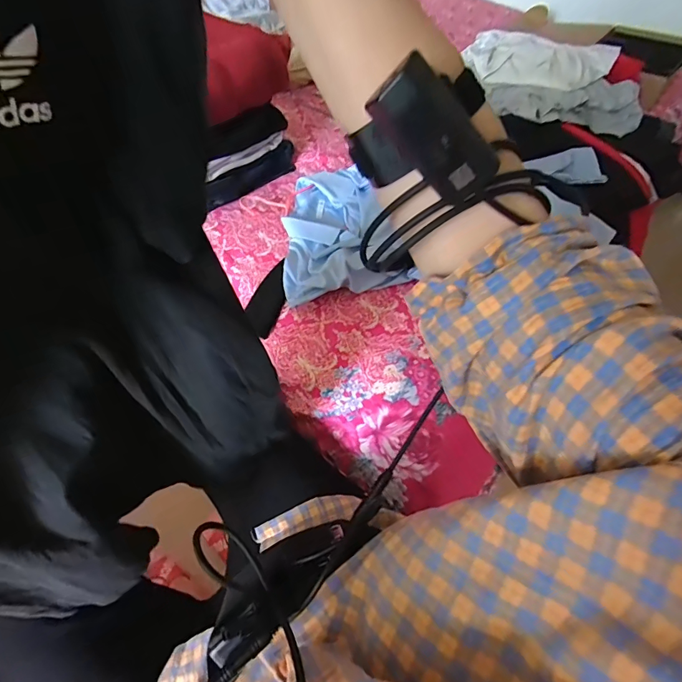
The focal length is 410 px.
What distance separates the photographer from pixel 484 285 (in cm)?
23.8

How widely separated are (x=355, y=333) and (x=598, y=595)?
51.8 cm

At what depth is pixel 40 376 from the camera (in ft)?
1.16

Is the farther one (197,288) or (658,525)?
(197,288)

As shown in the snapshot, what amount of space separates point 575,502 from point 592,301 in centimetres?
10.0

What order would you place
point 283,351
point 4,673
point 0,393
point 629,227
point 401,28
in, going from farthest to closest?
point 629,227 > point 283,351 > point 4,673 > point 0,393 > point 401,28

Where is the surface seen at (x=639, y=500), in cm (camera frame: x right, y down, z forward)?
(12.5, 6.6, 16.9)

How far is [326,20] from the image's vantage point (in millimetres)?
205

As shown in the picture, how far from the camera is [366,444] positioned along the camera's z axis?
64.0 cm

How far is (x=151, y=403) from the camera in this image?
0.42 m

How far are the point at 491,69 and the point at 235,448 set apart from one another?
3.580 ft

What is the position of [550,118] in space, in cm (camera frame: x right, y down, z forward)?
(50.5, -53.8, 98.2)

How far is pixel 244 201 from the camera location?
0.86 m

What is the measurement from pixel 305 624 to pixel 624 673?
0.23 m

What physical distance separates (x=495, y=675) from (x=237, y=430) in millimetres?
315

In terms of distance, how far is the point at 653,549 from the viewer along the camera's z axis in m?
0.17

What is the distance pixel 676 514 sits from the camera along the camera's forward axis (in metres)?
0.16

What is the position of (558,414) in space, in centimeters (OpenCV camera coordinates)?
(11.5, 3.9, 21.5)

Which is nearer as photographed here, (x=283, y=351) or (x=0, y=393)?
(x=0, y=393)

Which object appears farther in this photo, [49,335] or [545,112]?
[545,112]

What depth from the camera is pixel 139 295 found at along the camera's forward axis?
36.6 centimetres

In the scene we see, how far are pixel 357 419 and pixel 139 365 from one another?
337 mm

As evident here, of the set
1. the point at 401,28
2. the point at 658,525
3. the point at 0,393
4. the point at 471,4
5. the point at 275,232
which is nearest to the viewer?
the point at 658,525
